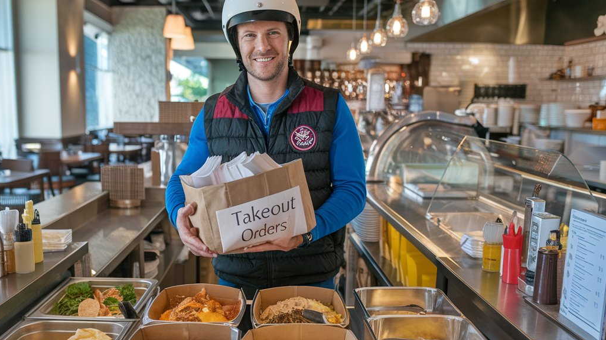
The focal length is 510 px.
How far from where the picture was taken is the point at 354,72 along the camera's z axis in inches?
524

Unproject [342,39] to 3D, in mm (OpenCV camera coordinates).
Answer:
(1011, -3373, 13451)

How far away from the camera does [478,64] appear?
39.0 feet

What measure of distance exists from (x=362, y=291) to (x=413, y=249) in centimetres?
139

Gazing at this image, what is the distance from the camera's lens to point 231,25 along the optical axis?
1.87 meters

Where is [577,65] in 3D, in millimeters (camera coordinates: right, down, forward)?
(4474, -1695, 8655)

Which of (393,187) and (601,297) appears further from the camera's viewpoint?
(393,187)

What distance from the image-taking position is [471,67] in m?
12.0

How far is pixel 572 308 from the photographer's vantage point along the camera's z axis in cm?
143

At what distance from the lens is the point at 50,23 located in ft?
31.4

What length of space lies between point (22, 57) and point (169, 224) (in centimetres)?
749

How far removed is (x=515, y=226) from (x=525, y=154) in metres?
0.75

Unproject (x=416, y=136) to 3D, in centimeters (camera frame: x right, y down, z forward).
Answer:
(88, -26, 408)

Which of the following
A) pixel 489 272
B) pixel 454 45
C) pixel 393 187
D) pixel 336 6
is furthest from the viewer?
pixel 336 6

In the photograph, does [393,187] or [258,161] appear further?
[393,187]

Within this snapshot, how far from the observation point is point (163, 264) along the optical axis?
3.77 metres

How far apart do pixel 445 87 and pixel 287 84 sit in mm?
10546

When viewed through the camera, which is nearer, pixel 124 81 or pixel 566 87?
pixel 566 87

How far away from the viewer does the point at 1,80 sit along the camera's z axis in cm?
951

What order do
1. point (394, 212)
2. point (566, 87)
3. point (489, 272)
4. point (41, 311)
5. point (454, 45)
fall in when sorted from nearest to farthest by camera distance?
point (41, 311)
point (489, 272)
point (394, 212)
point (566, 87)
point (454, 45)

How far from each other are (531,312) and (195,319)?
98 cm

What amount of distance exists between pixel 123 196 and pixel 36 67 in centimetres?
731

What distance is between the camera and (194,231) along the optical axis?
4.72ft
